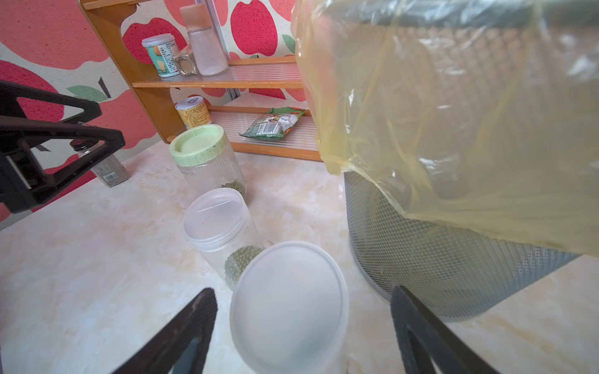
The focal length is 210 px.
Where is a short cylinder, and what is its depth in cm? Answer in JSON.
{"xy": [224, 224], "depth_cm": 19.3}
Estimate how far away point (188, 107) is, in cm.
54.7
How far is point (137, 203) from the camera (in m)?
0.434
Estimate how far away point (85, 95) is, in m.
0.521
